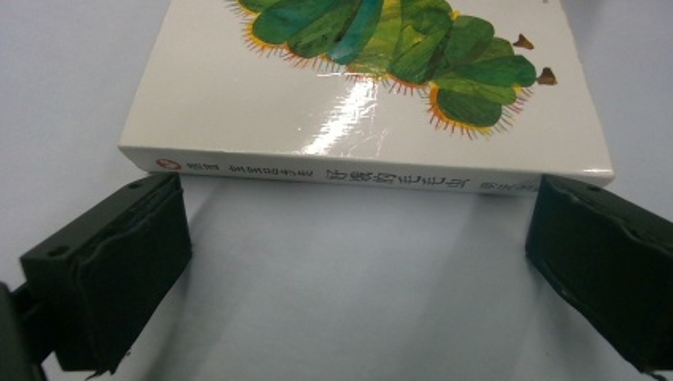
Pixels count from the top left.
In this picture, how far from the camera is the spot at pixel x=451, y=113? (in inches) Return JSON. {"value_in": 3.8}
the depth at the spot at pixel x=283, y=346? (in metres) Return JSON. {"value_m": 0.087}
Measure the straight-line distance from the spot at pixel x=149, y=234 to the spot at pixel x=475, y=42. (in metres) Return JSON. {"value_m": 0.104}
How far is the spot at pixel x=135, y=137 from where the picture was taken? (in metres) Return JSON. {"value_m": 0.092}
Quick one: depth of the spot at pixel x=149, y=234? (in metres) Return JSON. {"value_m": 0.069}
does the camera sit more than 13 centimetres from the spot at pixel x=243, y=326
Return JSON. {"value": false}
